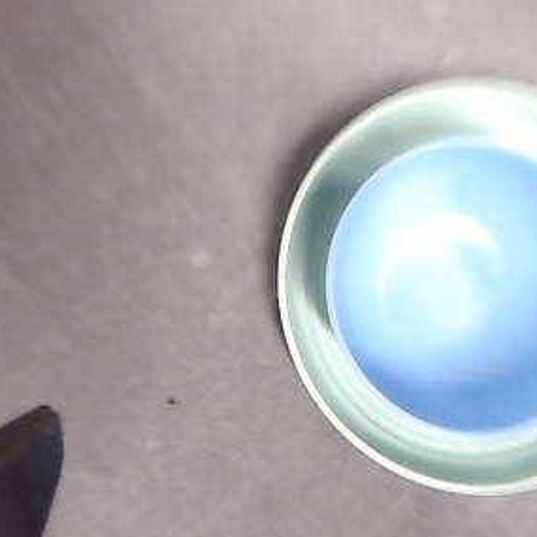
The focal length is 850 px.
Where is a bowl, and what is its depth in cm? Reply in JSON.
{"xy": [477, 260], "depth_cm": 44.6}
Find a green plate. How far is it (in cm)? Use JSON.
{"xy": [532, 123], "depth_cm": 45.3}
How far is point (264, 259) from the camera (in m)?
0.426
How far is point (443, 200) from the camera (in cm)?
44.0
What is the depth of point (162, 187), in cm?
42.4
